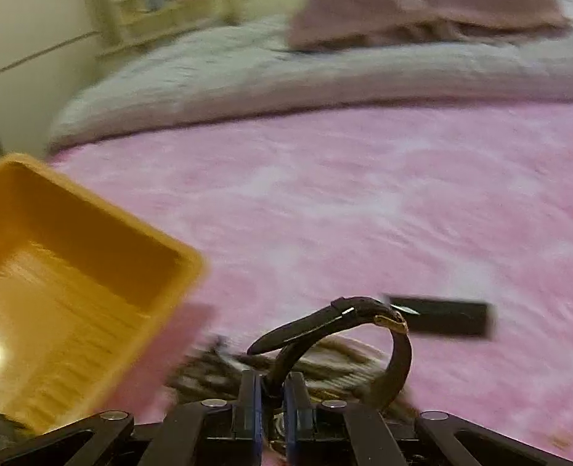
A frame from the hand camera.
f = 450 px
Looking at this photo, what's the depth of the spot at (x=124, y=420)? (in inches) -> It's roughly 3 in from the lens.
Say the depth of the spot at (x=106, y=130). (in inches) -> Roughly 34 in from the viewpoint.
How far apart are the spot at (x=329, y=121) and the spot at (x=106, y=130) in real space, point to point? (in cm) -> About 46 cm.
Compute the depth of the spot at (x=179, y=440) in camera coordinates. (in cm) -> About 7 cm.
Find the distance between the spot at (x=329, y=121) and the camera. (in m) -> It's about 0.68 m away.
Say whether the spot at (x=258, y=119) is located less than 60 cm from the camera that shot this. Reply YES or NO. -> NO.
